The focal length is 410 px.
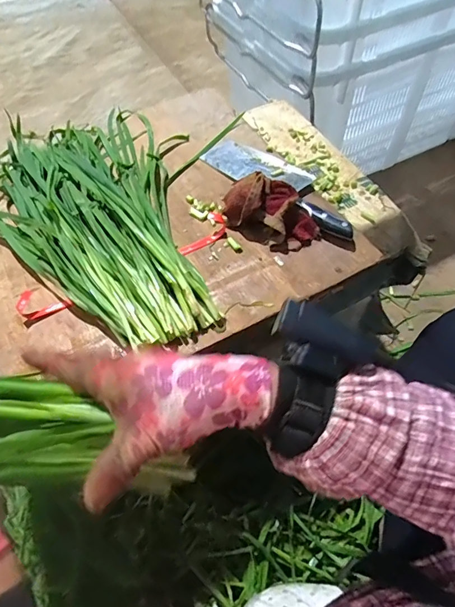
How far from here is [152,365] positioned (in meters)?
0.284

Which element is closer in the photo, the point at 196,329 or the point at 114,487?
the point at 114,487

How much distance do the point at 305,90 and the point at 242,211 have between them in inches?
17.47

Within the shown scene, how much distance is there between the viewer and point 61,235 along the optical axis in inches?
20.94

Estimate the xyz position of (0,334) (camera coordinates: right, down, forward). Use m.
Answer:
(-0.268, 0.037, 0.491)

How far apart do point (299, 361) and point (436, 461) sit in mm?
109

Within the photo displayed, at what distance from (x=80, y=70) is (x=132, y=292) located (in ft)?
5.339

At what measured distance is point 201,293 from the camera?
1.618 feet

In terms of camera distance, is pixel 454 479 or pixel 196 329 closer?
pixel 454 479

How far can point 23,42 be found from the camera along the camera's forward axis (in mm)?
1903

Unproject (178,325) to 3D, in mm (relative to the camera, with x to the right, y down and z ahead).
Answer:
(-56, 25, 476)

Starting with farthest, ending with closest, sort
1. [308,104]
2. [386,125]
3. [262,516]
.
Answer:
[386,125], [308,104], [262,516]

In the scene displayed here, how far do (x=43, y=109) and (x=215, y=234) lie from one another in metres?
1.385

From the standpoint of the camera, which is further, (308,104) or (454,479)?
(308,104)

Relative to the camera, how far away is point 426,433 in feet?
0.896

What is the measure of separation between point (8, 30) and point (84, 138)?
1.771 m

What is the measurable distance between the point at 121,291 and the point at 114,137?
0.369 m

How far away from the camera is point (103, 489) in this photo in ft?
0.824

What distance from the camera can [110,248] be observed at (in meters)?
0.512

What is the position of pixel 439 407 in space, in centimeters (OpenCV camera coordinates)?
(14.6, 7.2, 28.5)

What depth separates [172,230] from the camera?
587 millimetres

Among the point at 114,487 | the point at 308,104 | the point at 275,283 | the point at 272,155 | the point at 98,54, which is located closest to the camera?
the point at 114,487

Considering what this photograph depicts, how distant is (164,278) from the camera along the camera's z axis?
0.497m
